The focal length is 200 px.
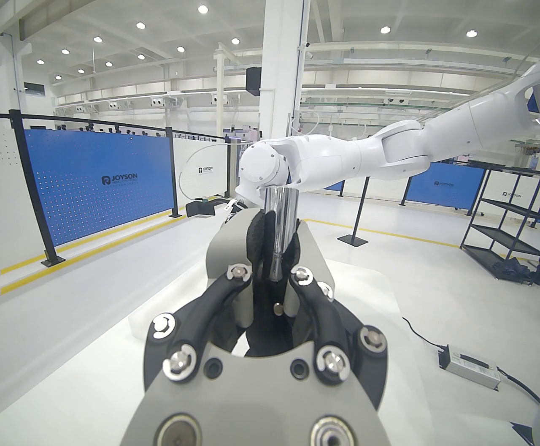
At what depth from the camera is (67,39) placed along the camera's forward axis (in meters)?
4.163

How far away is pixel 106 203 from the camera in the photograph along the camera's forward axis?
6.569 ft

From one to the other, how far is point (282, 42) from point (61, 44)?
524.1cm

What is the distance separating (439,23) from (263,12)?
379.3cm

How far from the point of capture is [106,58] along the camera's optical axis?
516.7 cm

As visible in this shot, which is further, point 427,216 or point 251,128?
point 251,128

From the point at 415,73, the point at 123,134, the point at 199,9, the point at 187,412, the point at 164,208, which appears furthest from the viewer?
the point at 415,73

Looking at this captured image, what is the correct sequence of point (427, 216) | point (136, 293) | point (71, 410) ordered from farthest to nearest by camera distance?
point (427, 216) → point (136, 293) → point (71, 410)

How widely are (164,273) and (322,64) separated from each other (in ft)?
19.301

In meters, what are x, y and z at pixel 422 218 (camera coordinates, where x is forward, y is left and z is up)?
(3.574, -2.988, 0.148)

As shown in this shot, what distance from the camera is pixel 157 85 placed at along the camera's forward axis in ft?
18.396

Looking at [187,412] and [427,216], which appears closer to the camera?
[187,412]

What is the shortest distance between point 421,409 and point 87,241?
269.4cm

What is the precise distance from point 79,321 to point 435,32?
7.396m

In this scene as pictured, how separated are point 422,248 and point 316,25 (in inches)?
217.86

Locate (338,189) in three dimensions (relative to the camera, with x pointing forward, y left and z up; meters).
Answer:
(5.174, -2.060, 0.969)

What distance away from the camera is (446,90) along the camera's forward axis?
471.7 centimetres

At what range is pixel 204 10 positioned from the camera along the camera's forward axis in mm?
4225

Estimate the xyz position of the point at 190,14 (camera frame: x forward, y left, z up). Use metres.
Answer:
(4.373, 1.607, 4.978)

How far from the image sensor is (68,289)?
53.56 inches

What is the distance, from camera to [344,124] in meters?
5.717

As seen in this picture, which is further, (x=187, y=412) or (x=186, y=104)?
(x=186, y=104)

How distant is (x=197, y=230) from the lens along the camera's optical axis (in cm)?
251.6
